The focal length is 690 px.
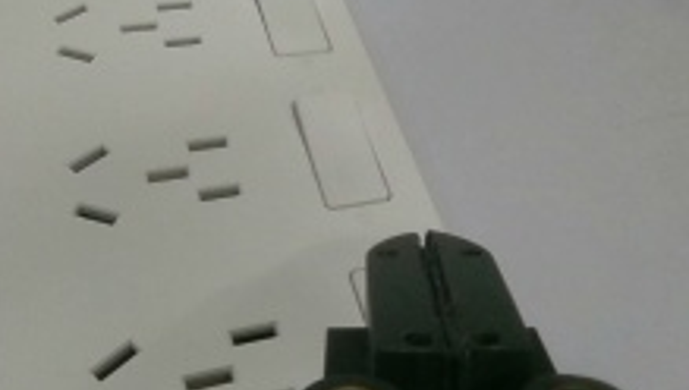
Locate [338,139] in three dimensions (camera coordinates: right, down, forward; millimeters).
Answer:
(-1, -11, 147)

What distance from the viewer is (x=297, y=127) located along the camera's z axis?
14.8cm

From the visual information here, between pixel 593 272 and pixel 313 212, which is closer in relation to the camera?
pixel 313 212

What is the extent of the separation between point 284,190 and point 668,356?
0.310 feet

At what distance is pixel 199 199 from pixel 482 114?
0.092 metres

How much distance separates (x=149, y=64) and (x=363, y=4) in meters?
0.083

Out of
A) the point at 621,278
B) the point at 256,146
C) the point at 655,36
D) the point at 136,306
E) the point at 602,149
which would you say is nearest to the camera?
the point at 136,306

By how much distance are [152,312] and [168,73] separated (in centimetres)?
5.9

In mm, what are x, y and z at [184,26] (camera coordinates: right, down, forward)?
(-37, -39, 163)

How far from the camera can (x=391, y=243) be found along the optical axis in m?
0.102

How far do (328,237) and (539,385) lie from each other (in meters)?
0.064

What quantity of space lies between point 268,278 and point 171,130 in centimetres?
4.0

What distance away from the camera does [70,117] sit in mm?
142

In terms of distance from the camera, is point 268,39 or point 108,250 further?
point 268,39

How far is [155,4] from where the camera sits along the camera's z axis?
0.545ft

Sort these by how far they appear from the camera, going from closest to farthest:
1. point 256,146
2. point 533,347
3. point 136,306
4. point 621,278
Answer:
1. point 533,347
2. point 136,306
3. point 256,146
4. point 621,278

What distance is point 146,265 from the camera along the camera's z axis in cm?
12.3

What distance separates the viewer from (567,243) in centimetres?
16.8

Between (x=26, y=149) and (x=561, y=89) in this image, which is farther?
(x=561, y=89)

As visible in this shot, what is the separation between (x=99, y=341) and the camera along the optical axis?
113 mm

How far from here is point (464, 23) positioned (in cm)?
21.5

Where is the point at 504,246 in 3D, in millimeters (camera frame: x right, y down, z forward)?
(39, 13, 165)

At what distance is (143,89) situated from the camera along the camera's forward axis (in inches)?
5.88
